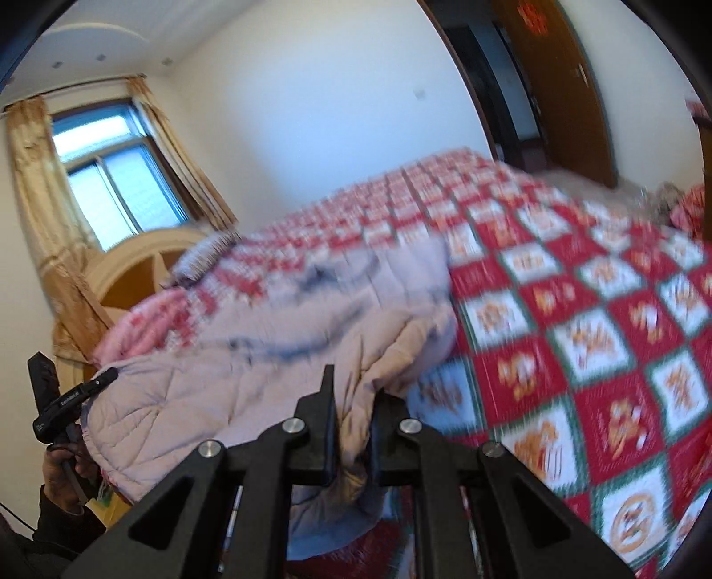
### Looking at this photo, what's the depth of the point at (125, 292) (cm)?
122.5 cm.

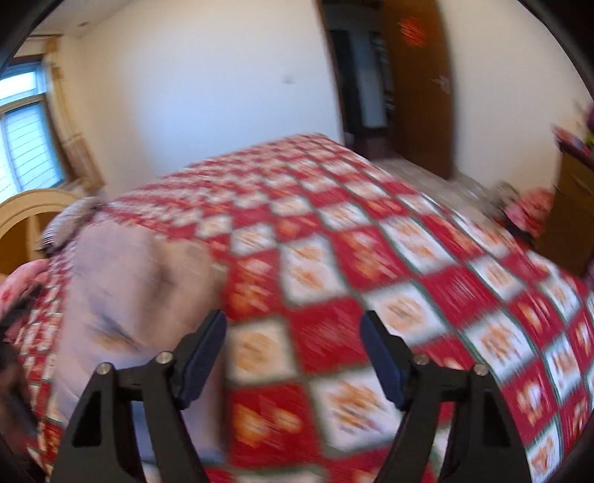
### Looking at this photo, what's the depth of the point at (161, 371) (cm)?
6.7 cm.

